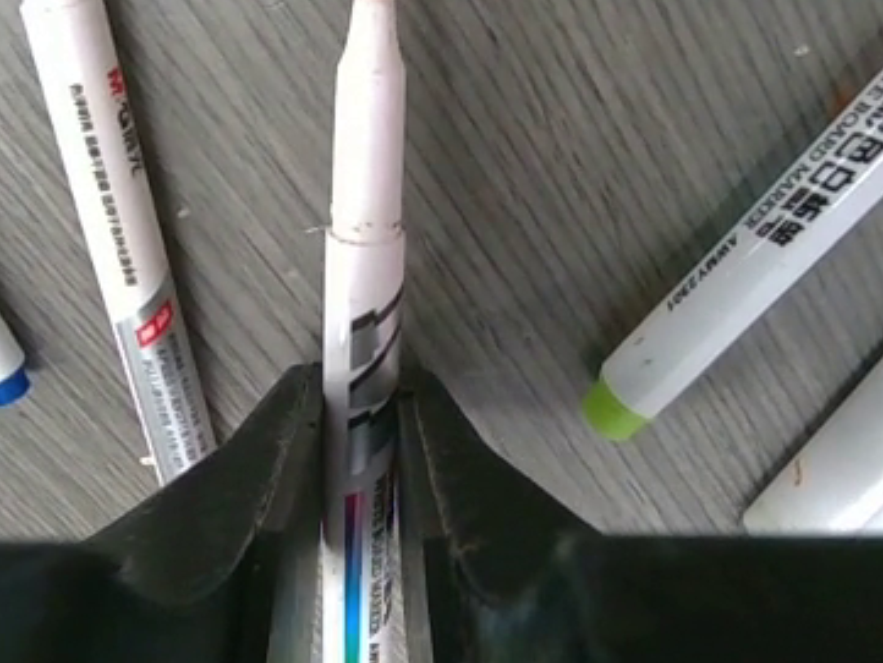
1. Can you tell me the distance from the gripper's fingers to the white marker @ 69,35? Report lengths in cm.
6.7 cm.
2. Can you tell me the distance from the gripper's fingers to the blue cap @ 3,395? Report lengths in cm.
5.9 cm.
